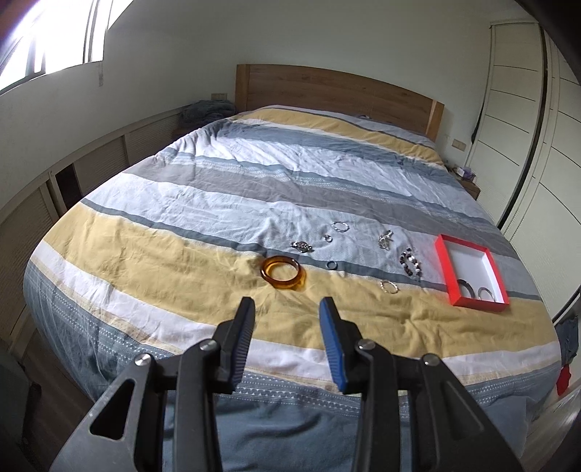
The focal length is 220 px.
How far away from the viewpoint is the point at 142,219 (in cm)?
46.1

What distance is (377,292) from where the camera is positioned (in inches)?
15.24

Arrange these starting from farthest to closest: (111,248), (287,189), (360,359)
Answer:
(287,189)
(111,248)
(360,359)

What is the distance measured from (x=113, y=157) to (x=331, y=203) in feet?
4.742

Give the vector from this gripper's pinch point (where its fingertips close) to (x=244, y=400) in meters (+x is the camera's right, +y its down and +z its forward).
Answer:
(-0.052, 0.153, 0.087)

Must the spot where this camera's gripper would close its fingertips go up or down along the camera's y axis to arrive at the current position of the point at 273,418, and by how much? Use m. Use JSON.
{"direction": "down", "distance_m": 0.174}

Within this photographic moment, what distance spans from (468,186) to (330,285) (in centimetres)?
195.8

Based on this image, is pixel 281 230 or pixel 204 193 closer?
pixel 281 230

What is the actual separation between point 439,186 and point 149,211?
48.97 inches

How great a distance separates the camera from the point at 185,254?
401 millimetres

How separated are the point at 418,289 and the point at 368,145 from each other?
3.715ft

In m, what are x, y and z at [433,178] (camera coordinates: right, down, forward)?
(0.816, -0.370, 1.016)

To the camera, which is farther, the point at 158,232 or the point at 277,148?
the point at 277,148

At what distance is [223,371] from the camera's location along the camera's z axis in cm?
6.7

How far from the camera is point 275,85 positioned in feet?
5.124

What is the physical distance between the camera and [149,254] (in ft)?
1.279

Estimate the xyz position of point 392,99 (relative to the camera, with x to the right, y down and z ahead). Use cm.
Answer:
(88.9, -123.3, 144.5)

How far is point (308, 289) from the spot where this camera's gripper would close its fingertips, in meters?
0.263

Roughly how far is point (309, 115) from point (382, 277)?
1375 millimetres

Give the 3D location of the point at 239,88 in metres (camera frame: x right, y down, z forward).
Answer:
(-0.427, -1.399, 1.606)

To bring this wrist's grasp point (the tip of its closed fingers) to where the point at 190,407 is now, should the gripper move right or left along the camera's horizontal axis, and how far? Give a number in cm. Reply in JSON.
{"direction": "left", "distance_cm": 2.7}

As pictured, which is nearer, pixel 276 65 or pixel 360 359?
pixel 360 359

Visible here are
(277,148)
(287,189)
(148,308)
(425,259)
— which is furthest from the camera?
(277,148)

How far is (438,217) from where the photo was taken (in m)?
0.651

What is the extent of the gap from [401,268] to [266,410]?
0.397m

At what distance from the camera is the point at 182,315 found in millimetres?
312

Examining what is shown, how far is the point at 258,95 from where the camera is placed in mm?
1632
